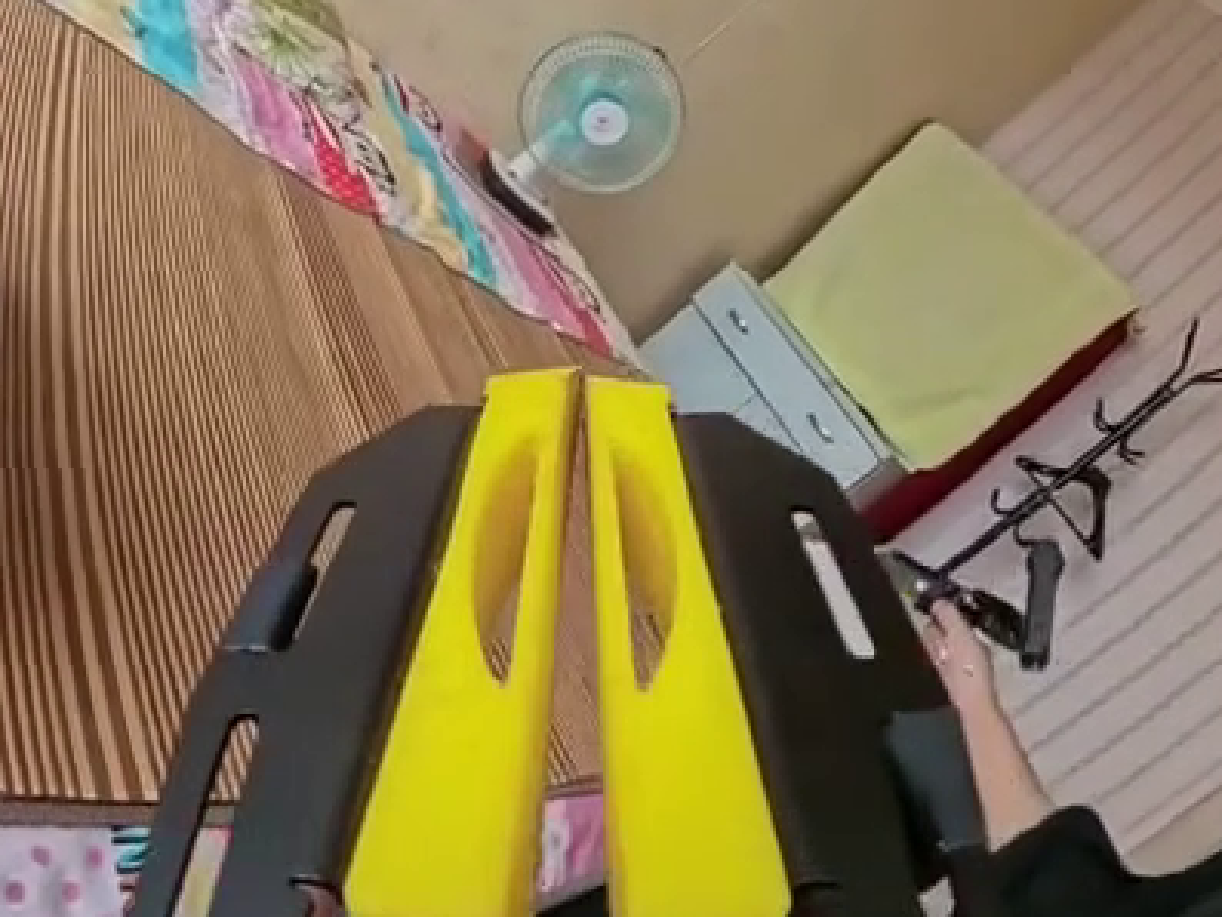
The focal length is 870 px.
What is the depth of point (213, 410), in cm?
75.8
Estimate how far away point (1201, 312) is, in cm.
301.3
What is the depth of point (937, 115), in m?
3.427
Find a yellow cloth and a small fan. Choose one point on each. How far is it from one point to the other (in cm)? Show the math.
Yellow cloth: pixel (934, 293), depth ≈ 319.7 cm
Small fan: pixel (604, 118), depth ≈ 225.8 cm
Offset across the image ≈ 133.8 cm
Depth offset = 319.7 − 225.8 = 93.9 cm
Straight-line distance = √(offset across the image² + depth offset²) = √(133.8² + 93.9²) = 163.5 cm
